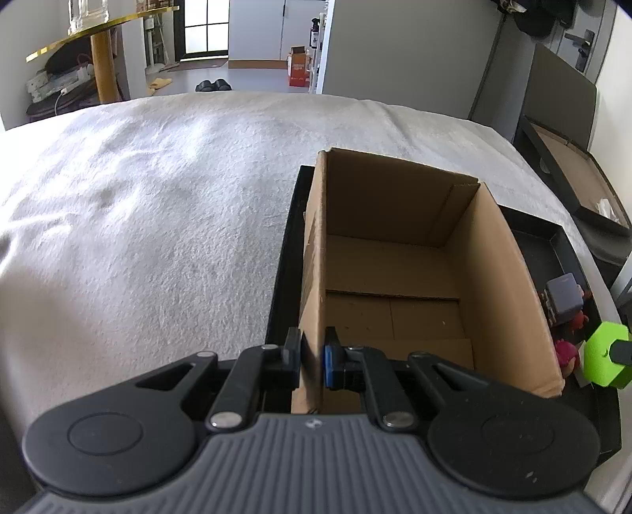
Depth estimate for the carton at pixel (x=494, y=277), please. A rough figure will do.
About 0.20 m

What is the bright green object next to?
The right side of the cardboard box

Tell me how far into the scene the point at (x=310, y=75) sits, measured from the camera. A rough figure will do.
About 1.79 m

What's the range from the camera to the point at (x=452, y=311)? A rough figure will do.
About 0.24 m

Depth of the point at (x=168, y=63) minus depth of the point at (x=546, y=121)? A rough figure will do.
About 1.71 m

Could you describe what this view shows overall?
A black two-fingered gripper reaches towards an open, empty cardboard box on a surface covered with pale, wrinkled fabric. The box rests in a black tray, with a few small colourful objects along its right side. Behind it is a room with pale cabinets, a glazed door and some shoes on the floor.

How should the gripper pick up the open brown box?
Pinch one thin side wall gently

